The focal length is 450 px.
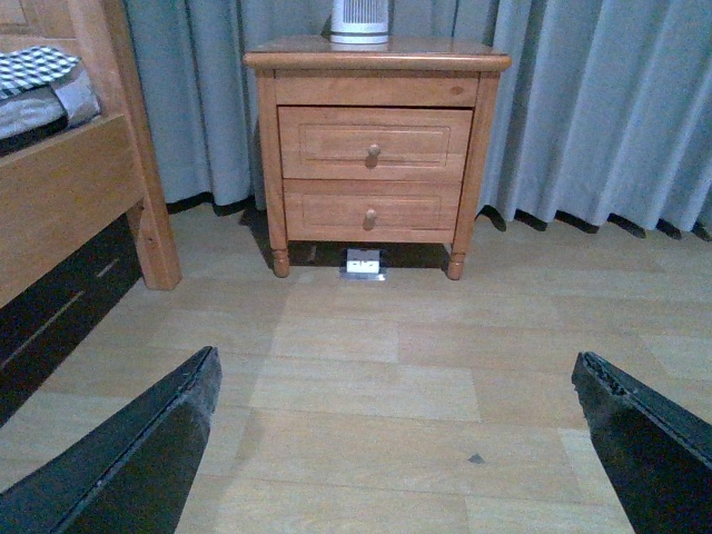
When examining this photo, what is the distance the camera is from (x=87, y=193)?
722 millimetres

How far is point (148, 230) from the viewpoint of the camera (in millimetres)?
944

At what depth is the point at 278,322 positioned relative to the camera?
0.95 m

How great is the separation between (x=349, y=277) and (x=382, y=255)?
140 millimetres

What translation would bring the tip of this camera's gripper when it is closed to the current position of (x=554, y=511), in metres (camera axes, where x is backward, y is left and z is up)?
(-0.491, -0.259, -0.299)

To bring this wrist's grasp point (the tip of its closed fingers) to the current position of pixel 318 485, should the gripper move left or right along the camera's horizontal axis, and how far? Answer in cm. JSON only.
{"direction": "left", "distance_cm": 6.1}

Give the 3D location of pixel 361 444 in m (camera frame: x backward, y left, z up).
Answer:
(-0.684, -0.008, -0.264)

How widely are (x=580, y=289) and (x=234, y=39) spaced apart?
1041 mm

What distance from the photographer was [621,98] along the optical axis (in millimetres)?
1111

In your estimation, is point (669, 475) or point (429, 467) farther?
point (429, 467)

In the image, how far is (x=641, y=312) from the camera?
985mm

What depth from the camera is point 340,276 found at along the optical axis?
3.598 feet

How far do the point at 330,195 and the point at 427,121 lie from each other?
0.814 ft

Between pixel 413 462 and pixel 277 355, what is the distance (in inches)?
13.14

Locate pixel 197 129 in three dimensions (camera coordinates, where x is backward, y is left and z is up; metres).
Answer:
(-1.232, 0.441, 0.401)

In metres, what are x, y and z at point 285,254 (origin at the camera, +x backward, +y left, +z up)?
(-1.031, 0.163, 0.045)

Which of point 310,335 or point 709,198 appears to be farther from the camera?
point 709,198

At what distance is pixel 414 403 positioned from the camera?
2.480 feet

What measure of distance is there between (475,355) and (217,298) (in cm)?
58.0

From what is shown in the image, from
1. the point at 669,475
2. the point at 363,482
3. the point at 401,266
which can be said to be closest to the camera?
the point at 669,475

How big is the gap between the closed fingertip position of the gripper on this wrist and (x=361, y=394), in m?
0.70

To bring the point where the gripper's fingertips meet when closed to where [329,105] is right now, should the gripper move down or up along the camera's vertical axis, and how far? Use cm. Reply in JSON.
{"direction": "up", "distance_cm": 35.5}

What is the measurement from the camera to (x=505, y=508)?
595 millimetres

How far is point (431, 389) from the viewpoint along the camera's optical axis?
0.78 meters

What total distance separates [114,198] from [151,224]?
0.494ft

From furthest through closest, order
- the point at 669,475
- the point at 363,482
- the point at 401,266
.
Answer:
the point at 401,266
the point at 363,482
the point at 669,475
